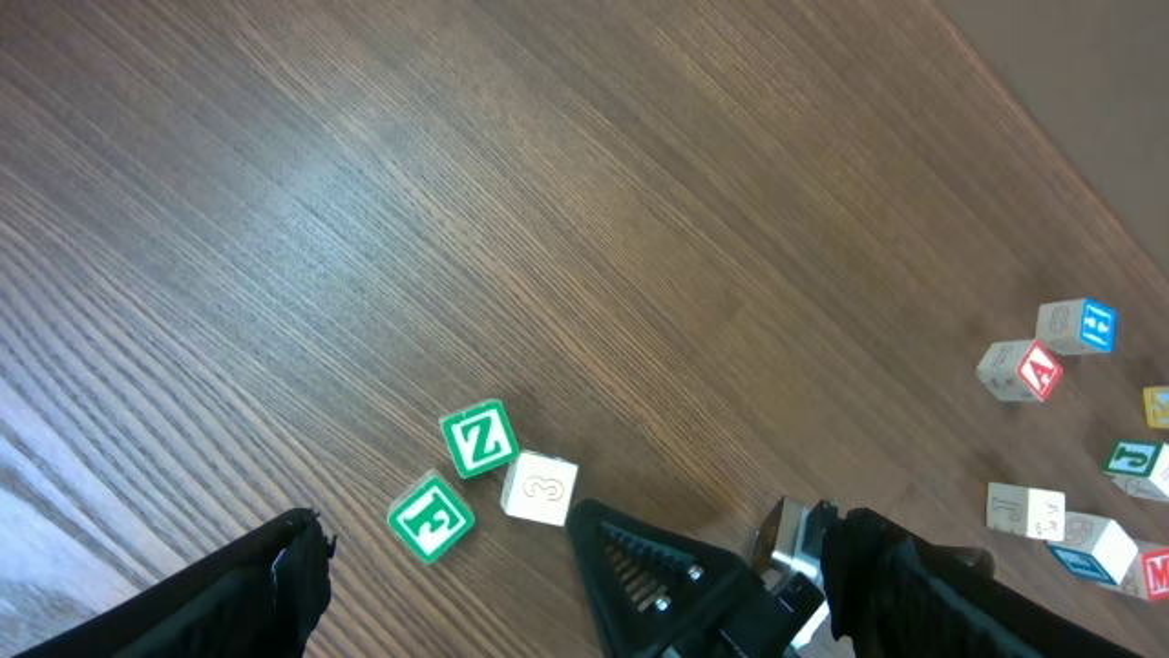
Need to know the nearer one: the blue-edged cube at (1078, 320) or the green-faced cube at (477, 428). the green-faced cube
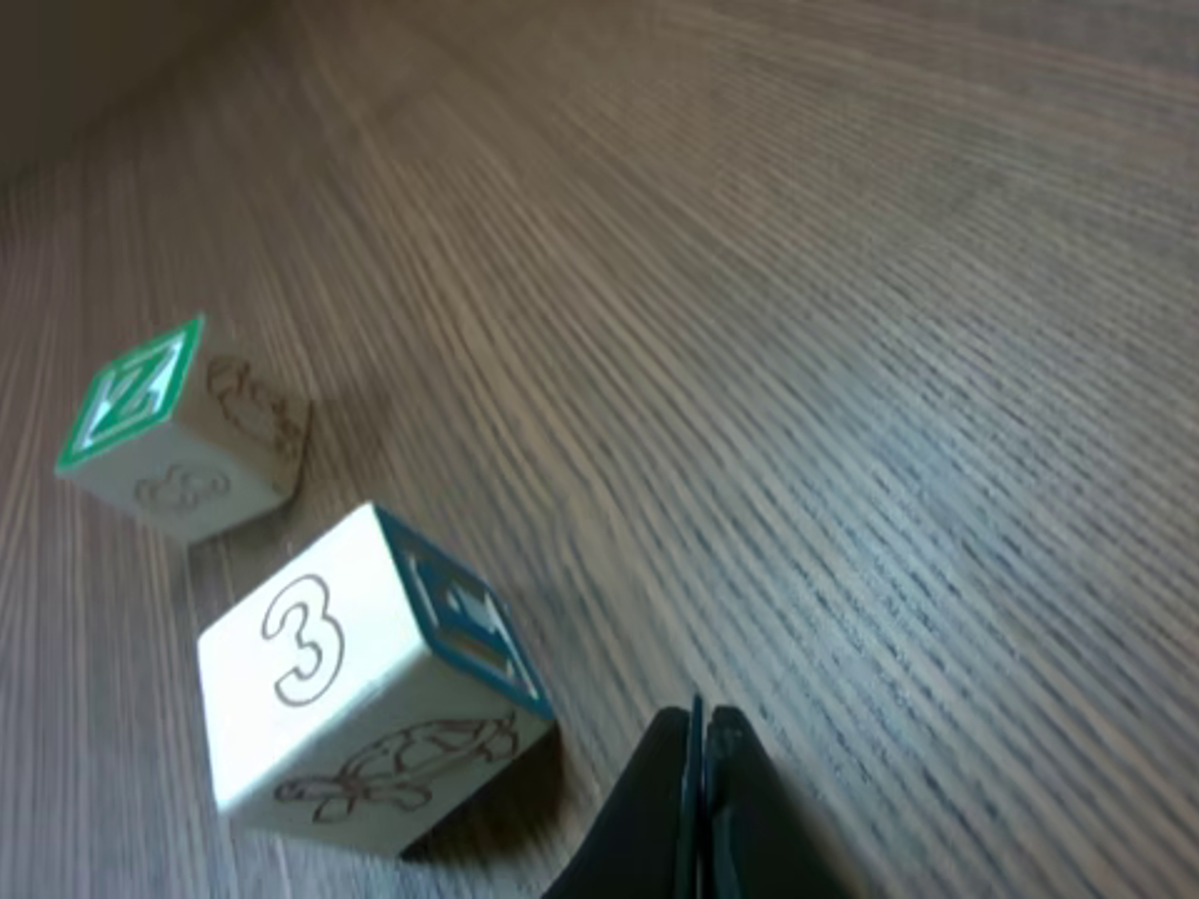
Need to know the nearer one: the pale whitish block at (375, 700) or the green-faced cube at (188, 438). the pale whitish block
